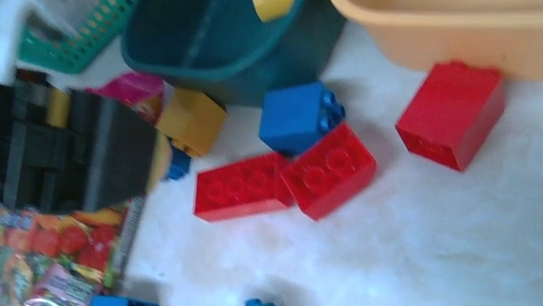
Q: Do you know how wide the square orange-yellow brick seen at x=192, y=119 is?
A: 4.4 centimeters.
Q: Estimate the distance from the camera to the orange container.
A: 24.9 centimeters.
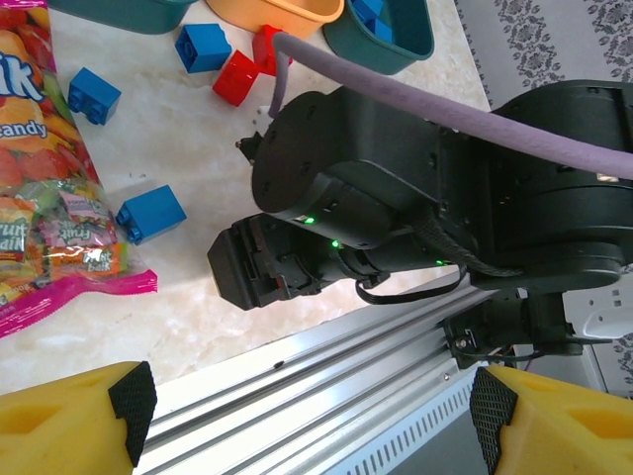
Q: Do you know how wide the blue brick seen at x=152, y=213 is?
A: 3.3 centimeters.
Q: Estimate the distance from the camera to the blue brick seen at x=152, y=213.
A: 30.5 centimeters.
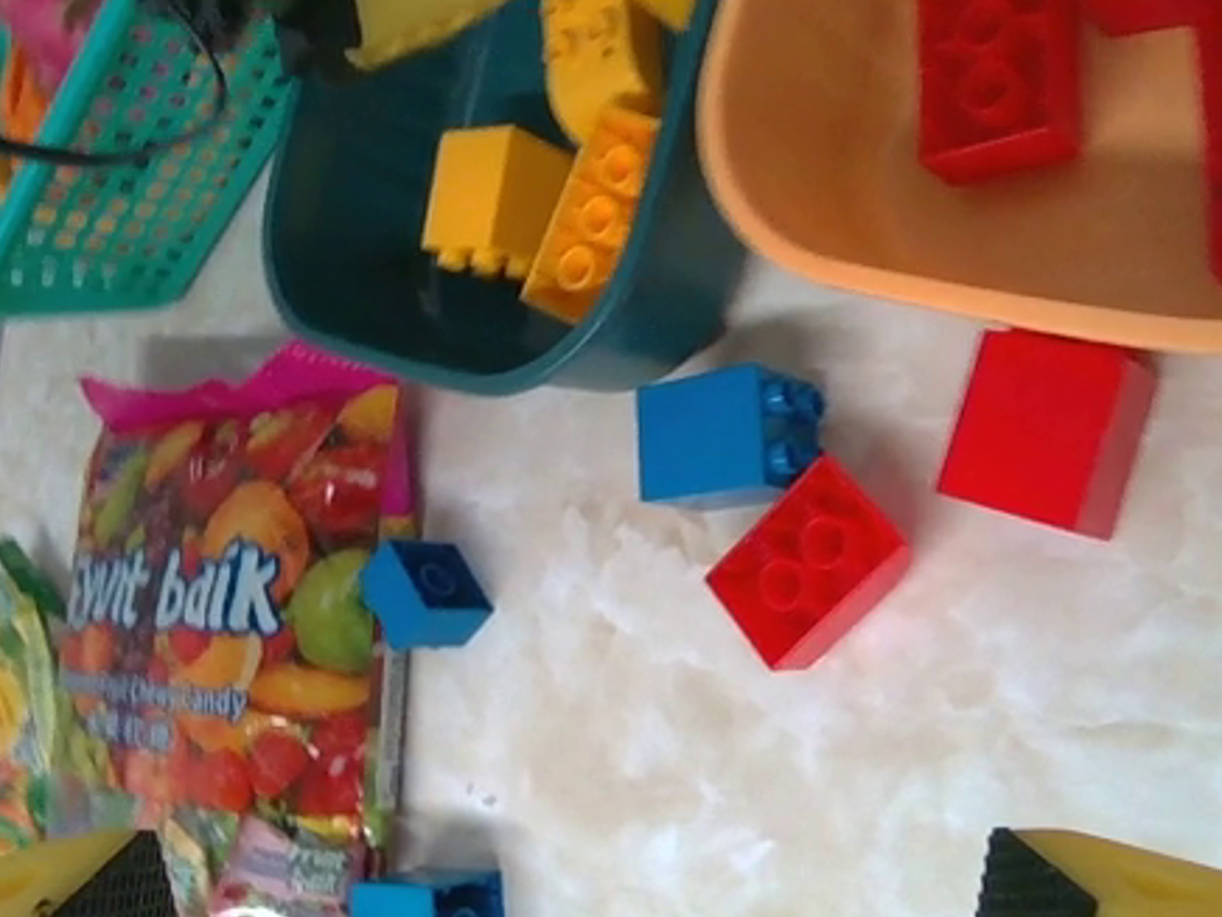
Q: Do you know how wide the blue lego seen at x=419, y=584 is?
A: 4.0 centimeters.
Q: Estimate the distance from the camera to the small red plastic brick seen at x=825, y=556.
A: 27.5 centimeters.
